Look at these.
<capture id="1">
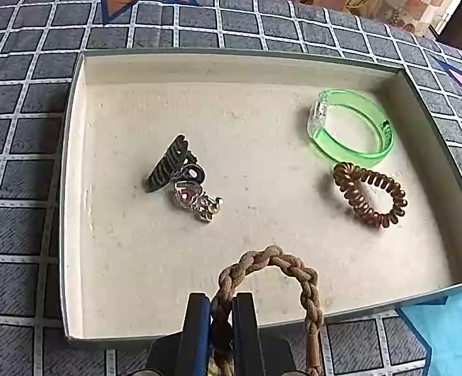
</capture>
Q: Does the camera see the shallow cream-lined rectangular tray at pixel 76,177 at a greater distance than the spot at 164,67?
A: no
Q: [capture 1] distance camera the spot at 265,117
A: 30.7 cm
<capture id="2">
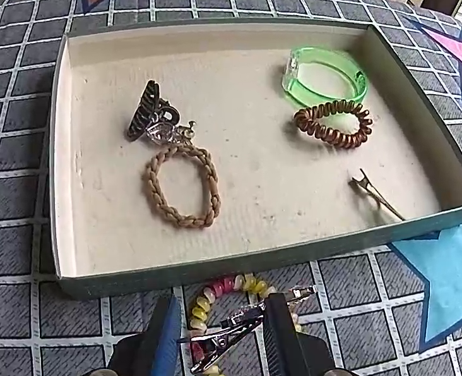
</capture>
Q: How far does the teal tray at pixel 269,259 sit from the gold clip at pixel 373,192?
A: 10.8 cm
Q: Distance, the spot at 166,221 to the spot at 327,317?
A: 11.4 cm
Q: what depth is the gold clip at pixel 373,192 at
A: 27.1 cm
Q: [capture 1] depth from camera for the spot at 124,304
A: 21.2 cm
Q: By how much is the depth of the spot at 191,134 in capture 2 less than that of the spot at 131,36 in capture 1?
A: 7.1 cm
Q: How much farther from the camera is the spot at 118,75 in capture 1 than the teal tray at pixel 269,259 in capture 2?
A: 8.1 cm
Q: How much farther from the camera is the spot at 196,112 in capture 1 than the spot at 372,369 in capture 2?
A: 9.3 cm
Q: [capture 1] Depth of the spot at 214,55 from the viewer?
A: 29.8 cm
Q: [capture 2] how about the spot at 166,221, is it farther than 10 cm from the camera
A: yes
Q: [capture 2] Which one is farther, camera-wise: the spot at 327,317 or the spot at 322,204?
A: the spot at 322,204
